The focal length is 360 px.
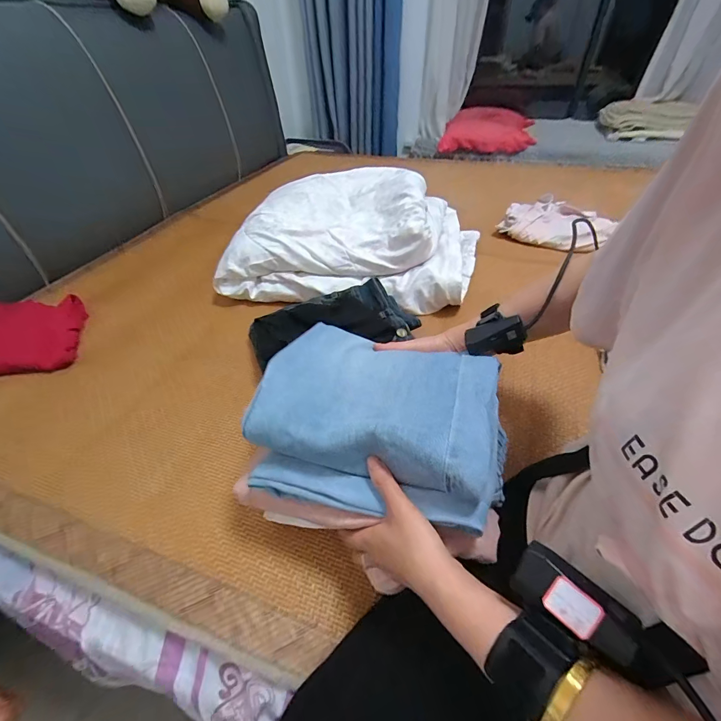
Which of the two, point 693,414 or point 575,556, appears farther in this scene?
point 575,556

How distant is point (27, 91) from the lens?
93.8 centimetres

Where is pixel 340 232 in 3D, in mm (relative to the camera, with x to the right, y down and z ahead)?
(-43, -276, 773)

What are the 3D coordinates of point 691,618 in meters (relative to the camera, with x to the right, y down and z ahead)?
(0.164, 0.128, 0.178)

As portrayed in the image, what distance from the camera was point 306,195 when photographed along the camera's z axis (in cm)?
85.3

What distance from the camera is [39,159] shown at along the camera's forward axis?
1.07m

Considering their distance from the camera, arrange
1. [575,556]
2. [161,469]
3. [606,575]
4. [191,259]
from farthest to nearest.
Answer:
1. [191,259]
2. [161,469]
3. [575,556]
4. [606,575]

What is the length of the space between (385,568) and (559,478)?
0.18 meters

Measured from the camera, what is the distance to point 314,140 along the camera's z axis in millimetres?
1990

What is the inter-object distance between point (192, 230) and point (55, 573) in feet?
2.98

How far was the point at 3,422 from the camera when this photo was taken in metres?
0.55

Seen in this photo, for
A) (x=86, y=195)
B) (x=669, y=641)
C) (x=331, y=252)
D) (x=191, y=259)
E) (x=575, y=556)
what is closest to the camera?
(x=669, y=641)

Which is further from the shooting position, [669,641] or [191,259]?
[191,259]

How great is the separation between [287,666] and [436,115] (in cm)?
232.8

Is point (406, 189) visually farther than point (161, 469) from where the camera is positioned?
Yes

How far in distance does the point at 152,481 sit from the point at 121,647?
177 millimetres

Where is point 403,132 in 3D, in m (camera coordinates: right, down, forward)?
(0.229, -1.209, 1.905)

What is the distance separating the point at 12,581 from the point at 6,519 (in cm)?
7.2

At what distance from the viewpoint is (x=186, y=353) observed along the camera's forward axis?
0.67 m

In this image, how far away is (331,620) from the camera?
0.38 meters

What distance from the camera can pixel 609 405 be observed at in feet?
0.76

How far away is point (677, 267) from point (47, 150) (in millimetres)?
1514

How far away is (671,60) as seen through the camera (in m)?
1.82
